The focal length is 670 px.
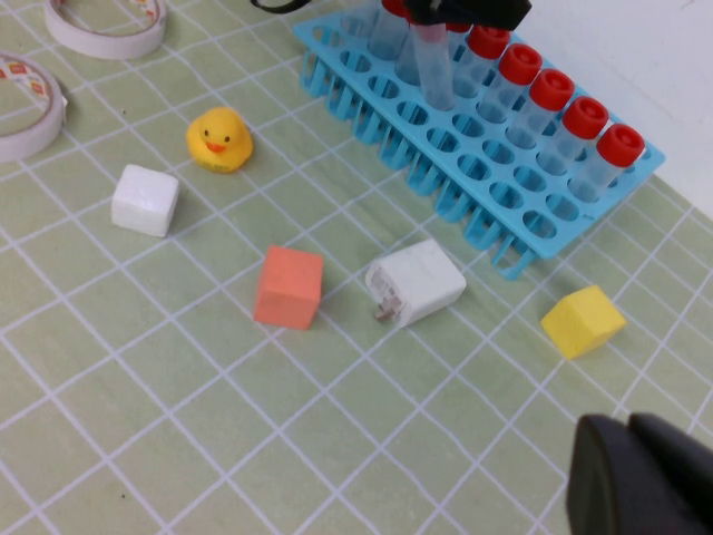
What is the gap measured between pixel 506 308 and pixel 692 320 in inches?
7.26

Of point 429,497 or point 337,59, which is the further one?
point 337,59

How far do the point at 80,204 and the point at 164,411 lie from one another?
16.1cm

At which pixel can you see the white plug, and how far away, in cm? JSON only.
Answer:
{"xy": [418, 282], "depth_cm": 46.9}

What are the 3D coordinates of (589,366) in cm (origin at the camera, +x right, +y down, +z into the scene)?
(18.4, 6.9, 51.7)

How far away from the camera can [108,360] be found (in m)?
0.403

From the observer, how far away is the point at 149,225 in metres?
0.452

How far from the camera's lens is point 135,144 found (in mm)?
504

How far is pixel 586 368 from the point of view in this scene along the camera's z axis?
20.25 inches

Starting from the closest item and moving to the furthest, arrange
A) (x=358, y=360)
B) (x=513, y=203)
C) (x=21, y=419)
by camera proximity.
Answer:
(x=21, y=419) < (x=358, y=360) < (x=513, y=203)

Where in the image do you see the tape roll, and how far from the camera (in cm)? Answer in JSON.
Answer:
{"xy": [25, 84], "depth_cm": 50.6}

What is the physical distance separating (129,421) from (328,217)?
0.216 meters

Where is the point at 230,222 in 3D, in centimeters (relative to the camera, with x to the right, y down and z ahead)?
(-8.6, -3.9, 48.9)

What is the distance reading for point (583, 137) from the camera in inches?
20.45

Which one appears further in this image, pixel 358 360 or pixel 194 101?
pixel 194 101

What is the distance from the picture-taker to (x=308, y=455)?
0.405 metres

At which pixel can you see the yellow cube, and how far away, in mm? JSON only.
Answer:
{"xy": [582, 321], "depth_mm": 490}

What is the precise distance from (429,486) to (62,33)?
0.440 m

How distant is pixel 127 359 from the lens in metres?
0.406

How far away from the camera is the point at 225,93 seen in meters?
0.567
